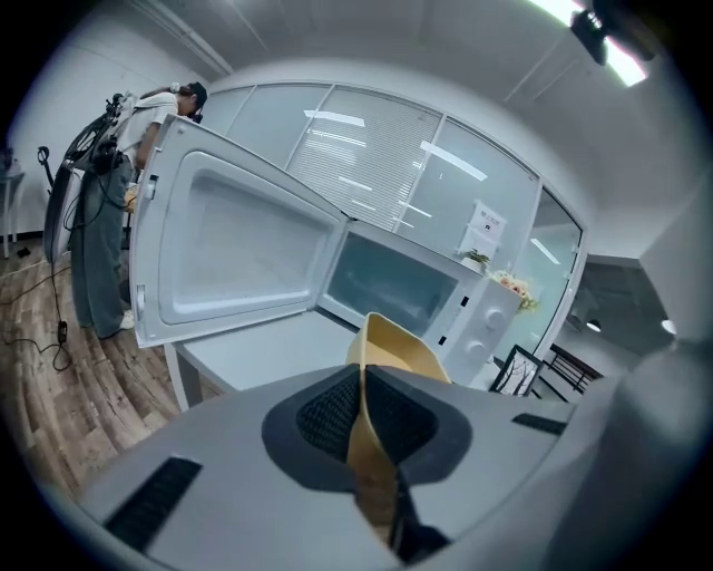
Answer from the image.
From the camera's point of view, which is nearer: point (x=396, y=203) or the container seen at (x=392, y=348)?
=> the container seen at (x=392, y=348)
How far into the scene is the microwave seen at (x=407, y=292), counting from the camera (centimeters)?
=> 37.8 cm
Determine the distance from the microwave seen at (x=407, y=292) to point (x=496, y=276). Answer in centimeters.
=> 34.8 cm
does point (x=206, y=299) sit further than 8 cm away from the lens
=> yes
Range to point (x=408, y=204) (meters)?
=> 1.190 m
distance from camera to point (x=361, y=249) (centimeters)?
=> 38.9 cm
